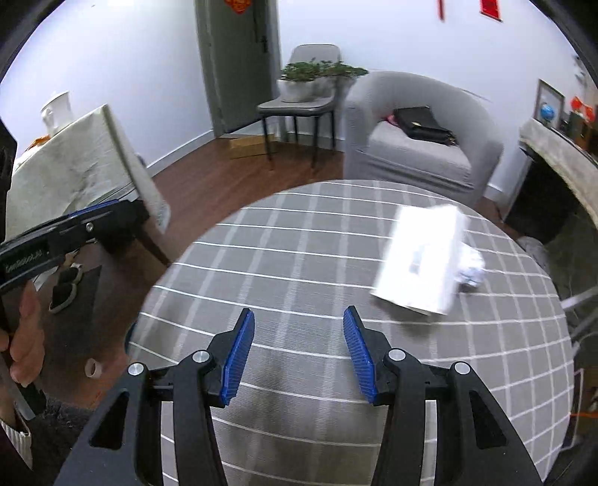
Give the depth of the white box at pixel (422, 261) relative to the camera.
Approximately 5.6 in
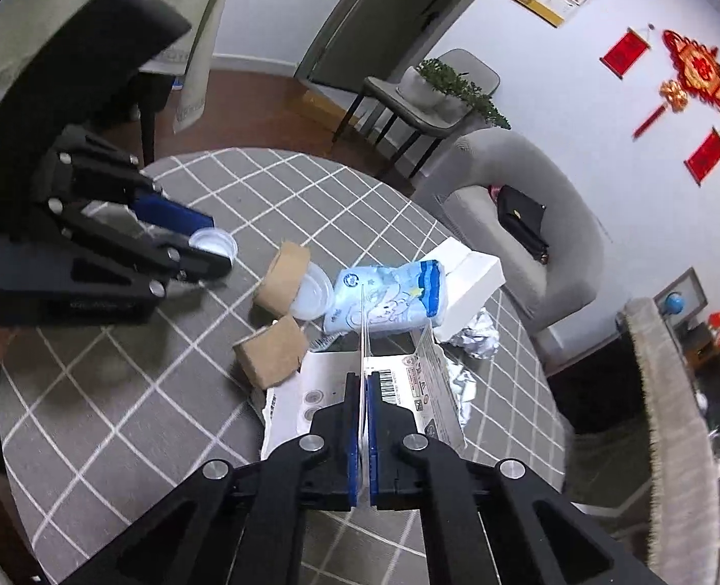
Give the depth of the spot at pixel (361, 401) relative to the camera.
Approximately 4.1 in
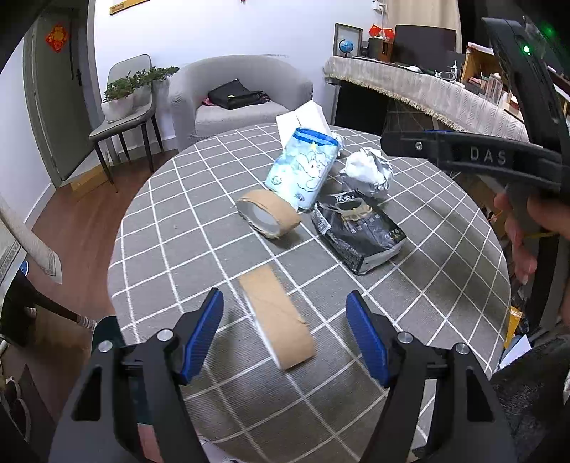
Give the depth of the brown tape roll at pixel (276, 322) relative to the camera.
Approximately 4.2 in
